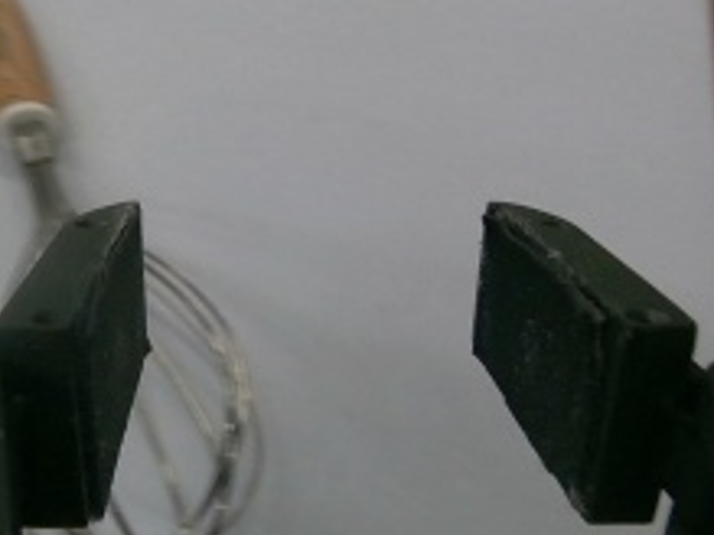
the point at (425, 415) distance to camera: 171mm
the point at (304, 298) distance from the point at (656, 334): 123mm
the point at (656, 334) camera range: 76mm
